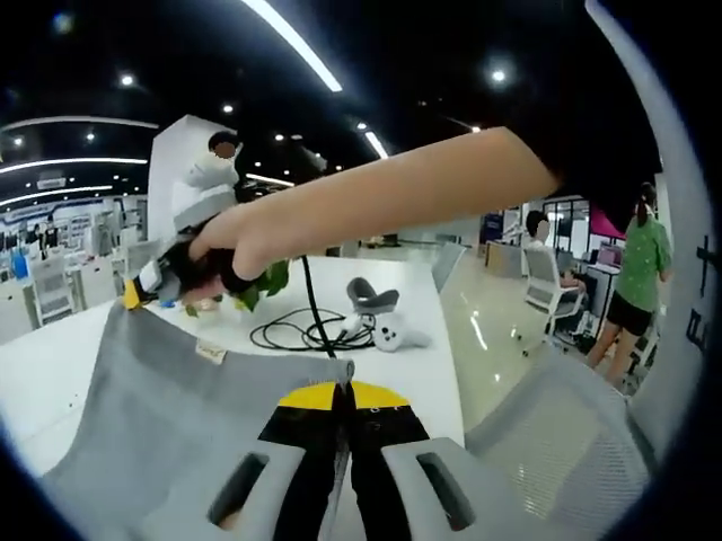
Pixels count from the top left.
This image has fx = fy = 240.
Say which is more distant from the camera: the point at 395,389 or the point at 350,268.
The point at 350,268.

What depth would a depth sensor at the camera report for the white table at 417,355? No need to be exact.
Roughly 49 cm.

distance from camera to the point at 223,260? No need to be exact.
Roughly 19 cm.

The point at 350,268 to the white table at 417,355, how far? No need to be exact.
Roughly 93 cm.

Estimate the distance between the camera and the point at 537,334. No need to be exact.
Roughly 205 cm.

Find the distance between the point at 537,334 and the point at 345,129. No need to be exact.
Roughly 447 cm.

